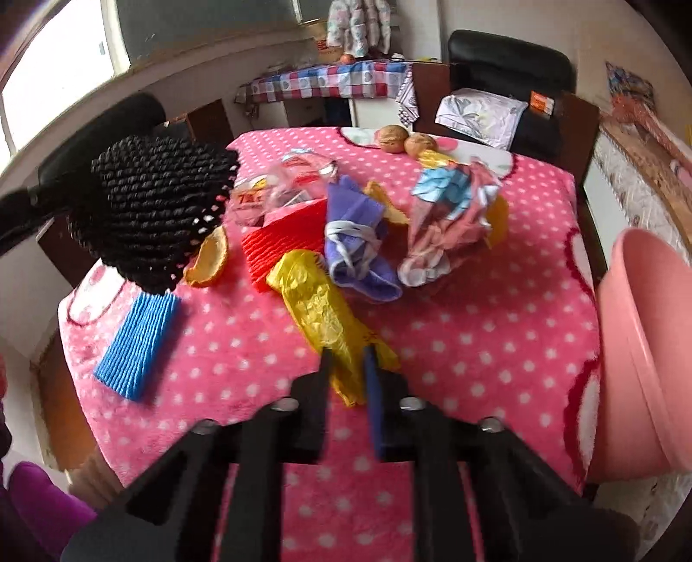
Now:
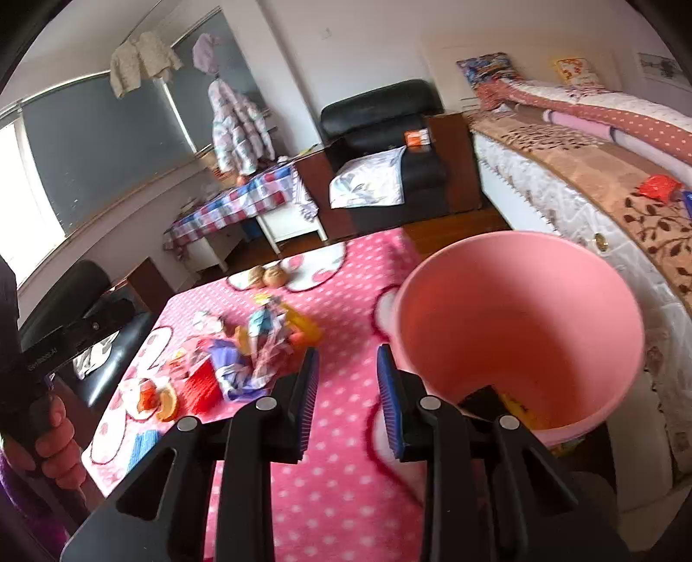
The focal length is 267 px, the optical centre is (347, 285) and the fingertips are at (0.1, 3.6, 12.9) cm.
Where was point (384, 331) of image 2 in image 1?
[584, 279]
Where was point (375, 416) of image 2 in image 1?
[582, 392]
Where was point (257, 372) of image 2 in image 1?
[417, 258]
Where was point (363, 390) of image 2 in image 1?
[564, 346]
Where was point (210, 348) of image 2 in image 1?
[331, 188]
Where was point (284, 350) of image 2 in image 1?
[485, 239]
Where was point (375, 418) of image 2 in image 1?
[582, 394]
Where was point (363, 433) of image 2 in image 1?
[564, 410]
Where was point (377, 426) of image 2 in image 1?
[584, 405]
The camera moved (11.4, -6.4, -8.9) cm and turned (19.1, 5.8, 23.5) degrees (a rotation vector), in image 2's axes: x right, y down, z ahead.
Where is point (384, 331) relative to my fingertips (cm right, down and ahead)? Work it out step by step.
Match in image 1: (584, 279)
Lens distortion: too large to triangulate
Depth: about 24.3 cm
Right of the camera = (x - centre x) * depth / focal length = (384 - 347) * 24.3 / 267 = 3.4 cm
Down from the camera = (y - centre y) * depth / focal length = (331 - 285) * 24.3 / 267 = 4.2 cm
Offset = (right, down, depth) - fingertips = (3.4, 4.2, 24.3) - (0.1, 3.6, 12.9) = (3.3, 0.6, 11.4) cm
Between the fingers? no
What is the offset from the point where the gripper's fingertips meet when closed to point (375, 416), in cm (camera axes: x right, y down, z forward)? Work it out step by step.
Match in image 1: (582, 392)
Lens distortion: too large to triangulate
Depth: about 18.0 cm
Right of the camera: about 2.1 cm
Down from the camera: about 9.7 cm
Offset = (right, down, depth) - fingertips = (2.1, 9.7, 18.0) - (0.1, 3.6, 12.9) = (2.0, 6.1, 5.1) cm
Between the fingers? no
